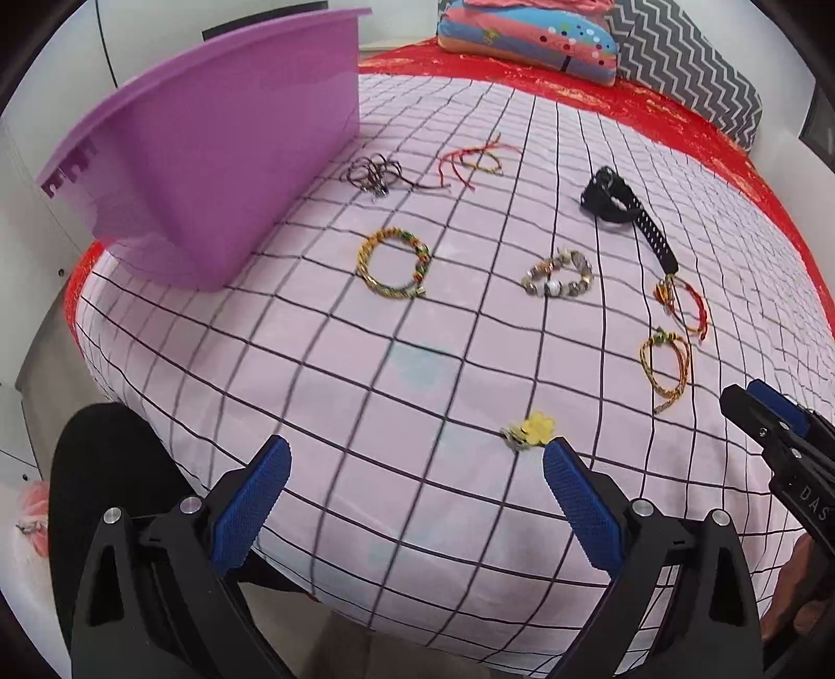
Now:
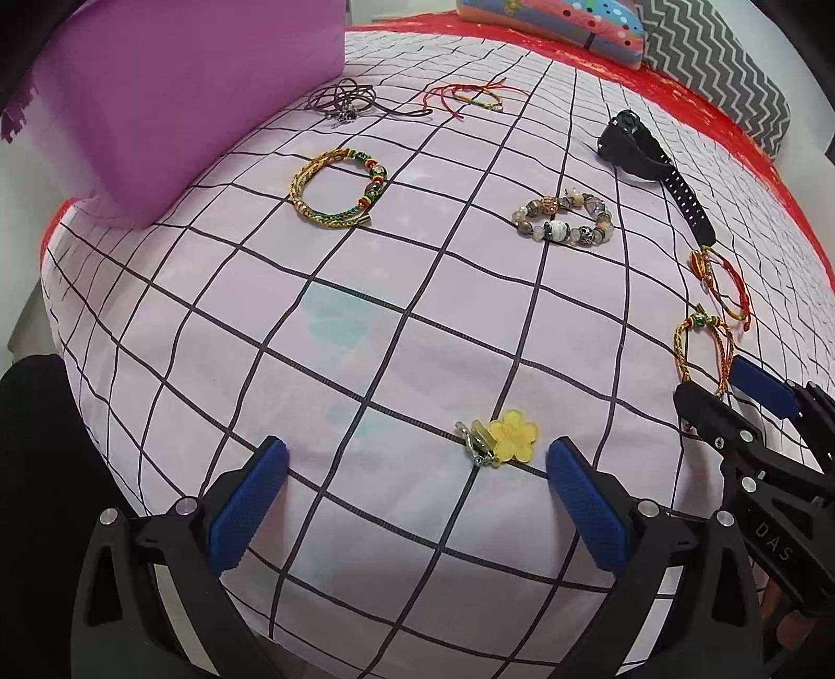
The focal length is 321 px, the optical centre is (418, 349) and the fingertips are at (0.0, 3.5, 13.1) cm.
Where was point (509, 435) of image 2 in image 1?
[535, 428]
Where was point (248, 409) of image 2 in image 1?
[362, 432]
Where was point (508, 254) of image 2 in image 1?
[521, 310]
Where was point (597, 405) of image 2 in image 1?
[591, 403]
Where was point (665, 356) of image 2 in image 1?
[635, 367]
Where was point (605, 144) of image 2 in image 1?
[586, 200]
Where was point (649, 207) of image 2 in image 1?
[623, 249]
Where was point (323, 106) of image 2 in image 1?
[359, 179]
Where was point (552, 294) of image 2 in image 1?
[553, 336]
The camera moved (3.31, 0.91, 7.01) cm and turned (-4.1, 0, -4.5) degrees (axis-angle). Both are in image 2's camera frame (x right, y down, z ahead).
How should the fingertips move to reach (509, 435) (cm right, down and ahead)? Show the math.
Same point in image 1: (535, 428)
Lens distortion: too large to triangulate
Depth by eye: about 10.9 cm
Right of the camera: about 3.3 cm
Down from the camera: about 3.1 cm
Offset = (right, down, depth) - fingertips = (3.3, 3.1, 10.9) - (0.0, 3.5, 13.1) = (3.3, -0.4, -2.2) cm
Would closing now pinch that exact spot? maybe
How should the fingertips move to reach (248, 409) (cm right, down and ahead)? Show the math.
Same point in image 1: (362, 432)
Lens distortion: too large to triangulate
Depth by eye: about 11.2 cm
Right of the camera: about -6.7 cm
Down from the camera: about 2.3 cm
Offset = (right, down, depth) - fingertips = (-6.7, 2.3, 11.2) - (0.0, 3.5, 13.1) = (-6.7, -1.2, -1.9) cm
Would closing now pinch that exact spot? no
